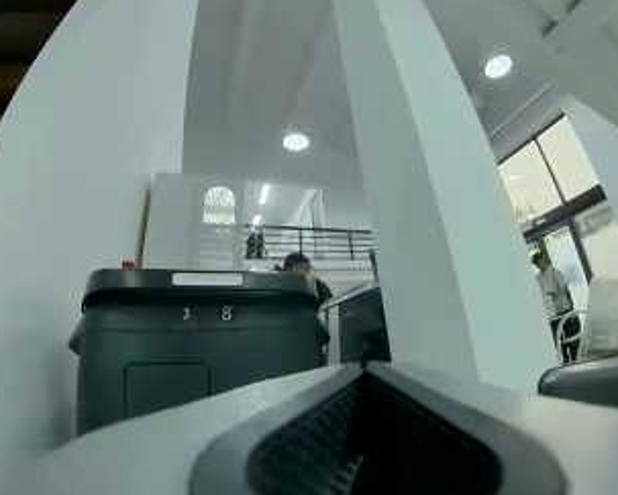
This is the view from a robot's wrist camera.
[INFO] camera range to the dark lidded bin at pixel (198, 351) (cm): 57.8
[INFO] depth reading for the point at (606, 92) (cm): 173.3
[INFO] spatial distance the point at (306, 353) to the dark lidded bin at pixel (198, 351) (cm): 22.9
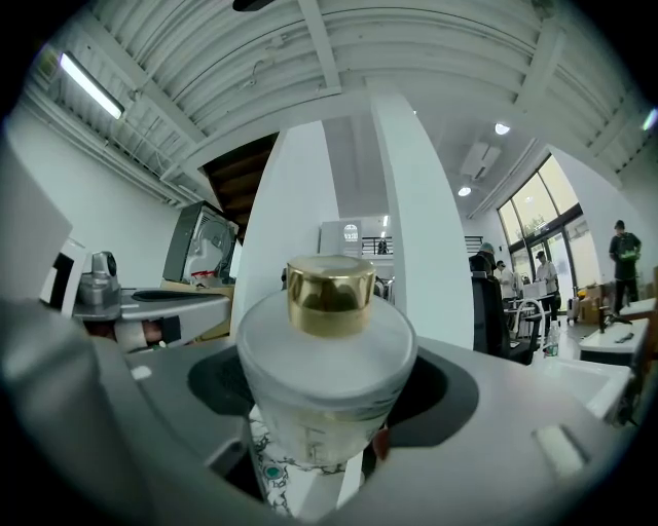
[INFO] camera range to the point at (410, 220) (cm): 46.7
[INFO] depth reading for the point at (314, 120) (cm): 113.1
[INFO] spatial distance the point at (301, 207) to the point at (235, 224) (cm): 89.0
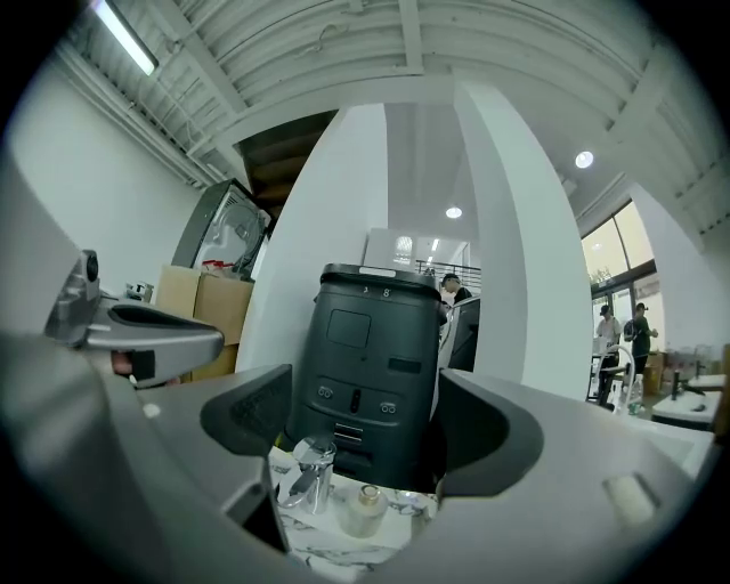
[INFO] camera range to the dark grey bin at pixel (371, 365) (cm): 57.4
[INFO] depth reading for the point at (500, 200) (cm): 38.1
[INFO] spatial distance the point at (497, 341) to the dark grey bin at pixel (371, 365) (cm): 40.0
